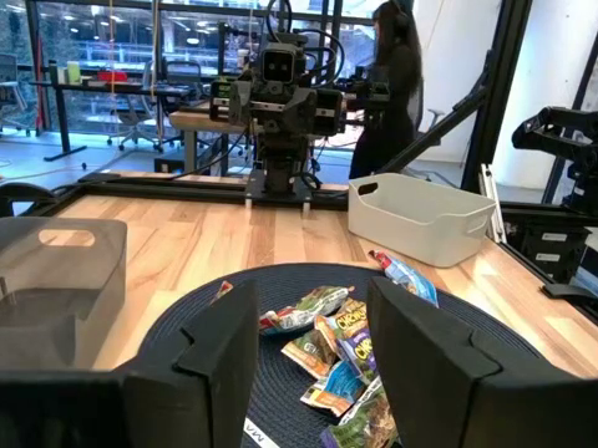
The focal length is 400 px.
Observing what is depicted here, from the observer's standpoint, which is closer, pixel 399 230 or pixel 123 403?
pixel 123 403

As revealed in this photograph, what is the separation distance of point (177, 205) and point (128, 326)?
369 millimetres

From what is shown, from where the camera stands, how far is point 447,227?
0.55 meters

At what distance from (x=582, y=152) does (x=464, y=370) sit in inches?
33.86

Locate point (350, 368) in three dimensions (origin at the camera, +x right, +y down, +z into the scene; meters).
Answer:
(0.040, 0.113, 0.314)

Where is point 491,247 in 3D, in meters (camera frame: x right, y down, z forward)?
(0.309, 0.037, 0.663)

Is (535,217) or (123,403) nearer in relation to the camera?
(123,403)

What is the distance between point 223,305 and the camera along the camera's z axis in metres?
0.09

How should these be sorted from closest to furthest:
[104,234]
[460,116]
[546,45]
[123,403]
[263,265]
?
1. [123,403]
2. [104,234]
3. [263,265]
4. [460,116]
5. [546,45]

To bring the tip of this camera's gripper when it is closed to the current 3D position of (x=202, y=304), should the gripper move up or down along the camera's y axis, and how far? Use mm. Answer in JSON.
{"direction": "down", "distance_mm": 66}

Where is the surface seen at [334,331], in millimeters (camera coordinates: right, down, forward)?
(30, 92, 345)

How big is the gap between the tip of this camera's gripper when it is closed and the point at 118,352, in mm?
303

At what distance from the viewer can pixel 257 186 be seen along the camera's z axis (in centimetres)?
78.0

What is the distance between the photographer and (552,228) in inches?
31.06

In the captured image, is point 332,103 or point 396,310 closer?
point 396,310

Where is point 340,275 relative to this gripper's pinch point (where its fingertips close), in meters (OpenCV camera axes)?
(0.048, 0.046, 0.410)

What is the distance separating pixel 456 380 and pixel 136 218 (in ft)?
2.14

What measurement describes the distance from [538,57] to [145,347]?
414.1 centimetres

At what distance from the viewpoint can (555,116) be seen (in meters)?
0.77

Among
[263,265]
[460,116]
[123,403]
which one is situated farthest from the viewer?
[460,116]

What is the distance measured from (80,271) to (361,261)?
35.4 centimetres

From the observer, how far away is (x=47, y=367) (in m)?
0.26

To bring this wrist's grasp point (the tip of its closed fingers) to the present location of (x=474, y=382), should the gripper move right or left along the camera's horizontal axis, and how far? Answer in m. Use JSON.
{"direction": "right", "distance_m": 0.021}

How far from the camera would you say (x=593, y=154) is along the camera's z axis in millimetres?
740

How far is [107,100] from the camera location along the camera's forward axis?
405.0 cm

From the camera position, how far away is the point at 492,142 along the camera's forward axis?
73.3 centimetres

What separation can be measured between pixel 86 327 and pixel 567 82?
3916 mm
